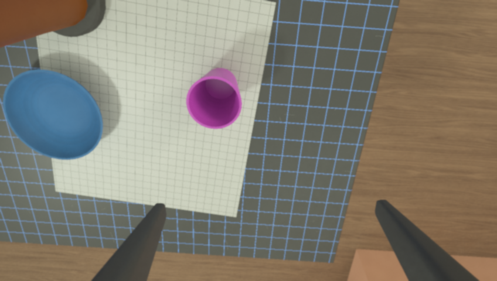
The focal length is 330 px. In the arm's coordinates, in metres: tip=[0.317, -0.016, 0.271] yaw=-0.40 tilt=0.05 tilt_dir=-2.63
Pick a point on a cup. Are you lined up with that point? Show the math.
Cup: at (214, 99)
Going straight down, the gripper lands at: (261, 56)
Offset right in the picture ≈ -0.066 m
Offset up in the picture ≈ -0.059 m
Picture right, in the arm's axes = (cos(yaw), sin(yaw)) = (cos(-0.40), sin(-0.40)) = (0.921, -0.389)
Picture up, in the arm's axes = (-sin(yaw), cos(yaw)) = (0.389, 0.921)
Move = offset right * picture right + offset up * picture up = -0.066 * (0.921, -0.389) + (-0.059) * (0.389, 0.921) = (-0.084, -0.029) m
Target = tip + move = (0.317, -0.016) + (-0.084, -0.029) = (0.233, -0.045) m
Distance to move = sqrt((-0.084)^2 + (-0.029)^2) = 0.089 m
Lined up (within 0.02 m)? 0.089 >= 0.02, so no
